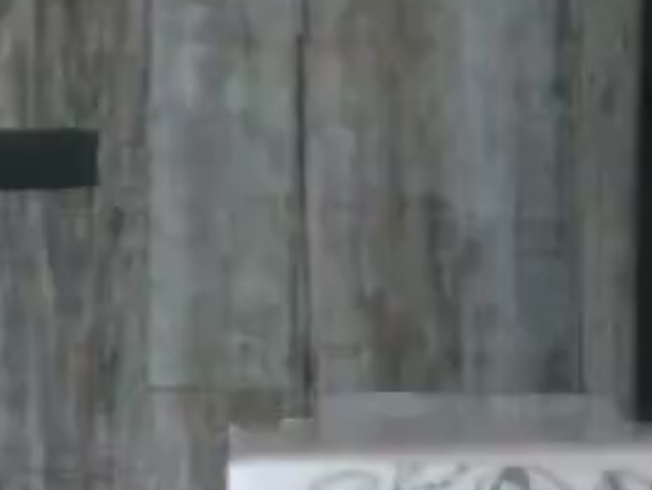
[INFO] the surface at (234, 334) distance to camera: 0.46 metres
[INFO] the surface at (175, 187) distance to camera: 0.46 metres
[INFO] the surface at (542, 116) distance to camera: 0.48 metres
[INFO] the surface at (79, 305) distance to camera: 0.45 metres
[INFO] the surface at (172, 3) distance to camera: 0.47 metres
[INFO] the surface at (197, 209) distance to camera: 0.46 metres
